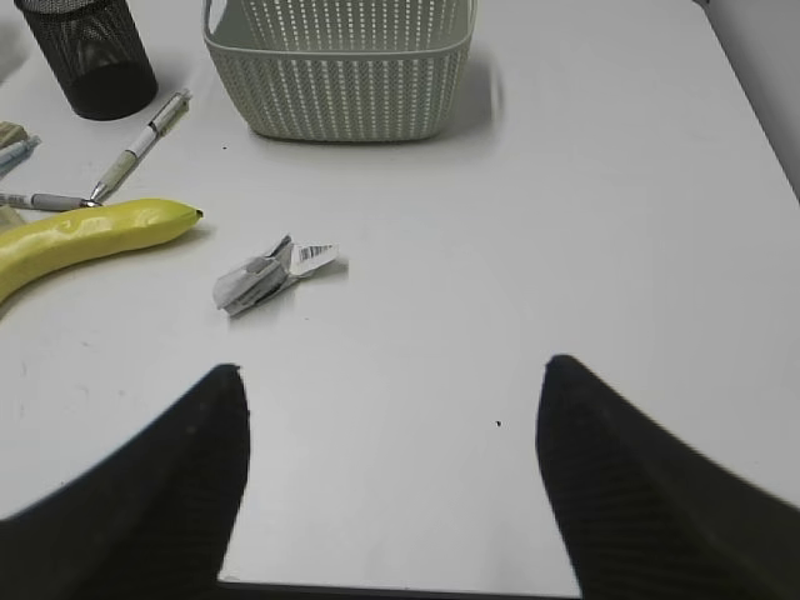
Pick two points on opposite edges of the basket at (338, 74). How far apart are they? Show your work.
Physical span ~ 18.6 cm
Edges: (218, 71), (463, 71)
Span in the image = 463 - 218 = 245 px
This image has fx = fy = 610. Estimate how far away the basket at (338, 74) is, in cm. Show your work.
Depth = focal length * physical span / span in the image = 610 * 18.6 / 245 = 46.3 cm
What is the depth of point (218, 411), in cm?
10.0
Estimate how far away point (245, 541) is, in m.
0.320
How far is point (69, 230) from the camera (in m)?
0.423
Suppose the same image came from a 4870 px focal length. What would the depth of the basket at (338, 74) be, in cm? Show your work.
Depth = focal length * physical span / span in the image = 4870 * 18.6 / 245 = 369.7 cm
